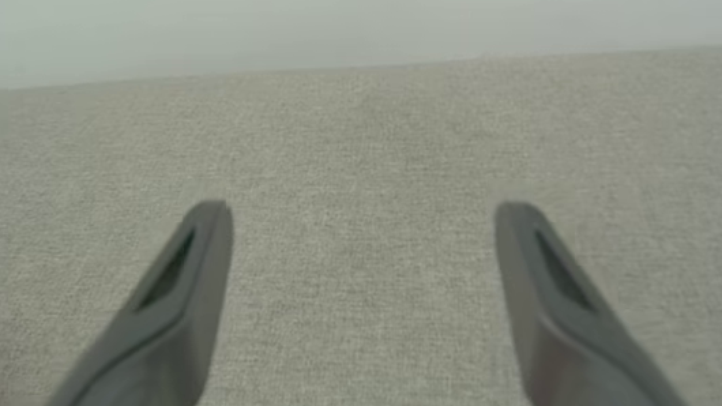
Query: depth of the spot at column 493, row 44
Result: 63.1 cm
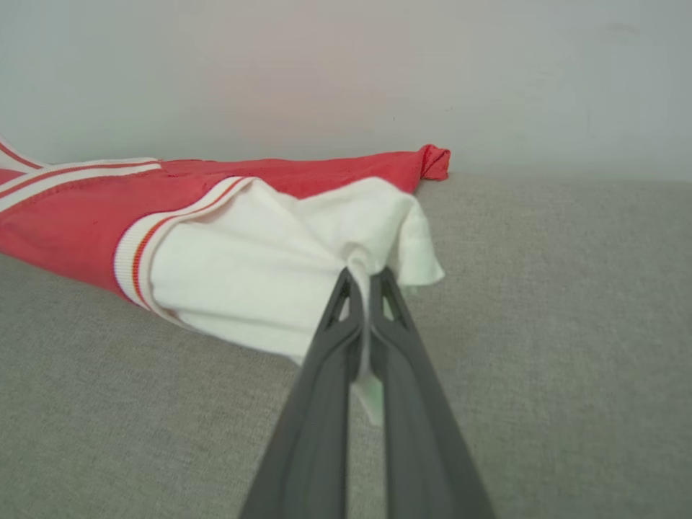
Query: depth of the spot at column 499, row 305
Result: 22.9 cm
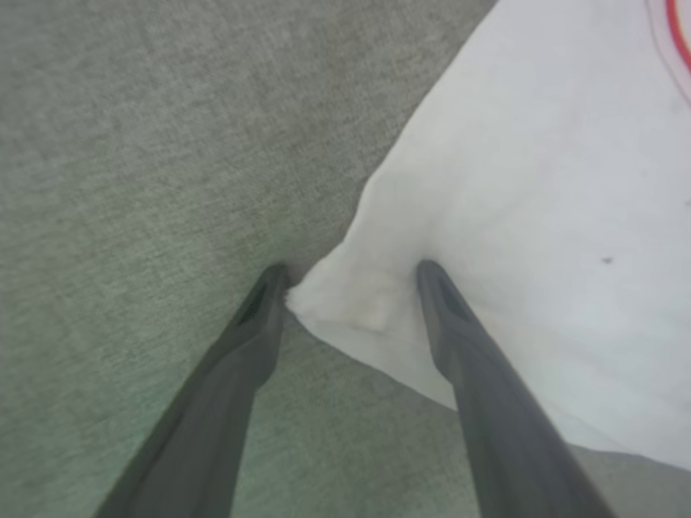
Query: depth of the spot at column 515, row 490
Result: 5.3 cm
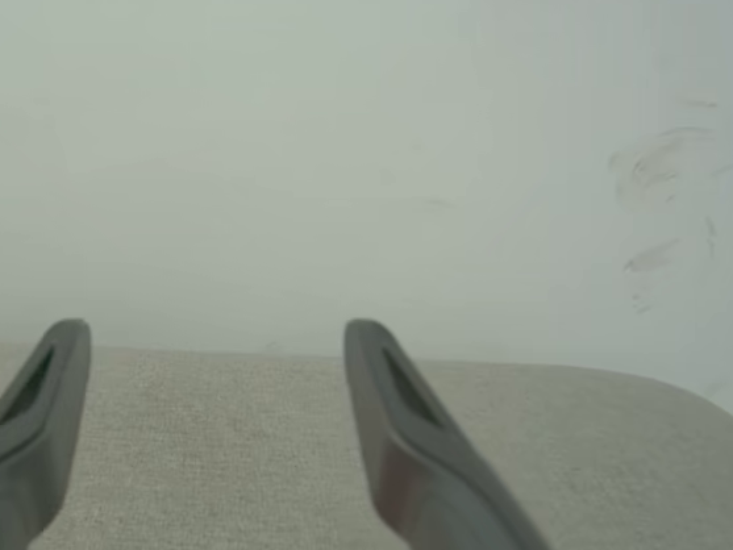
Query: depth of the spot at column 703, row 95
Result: 62.5 cm
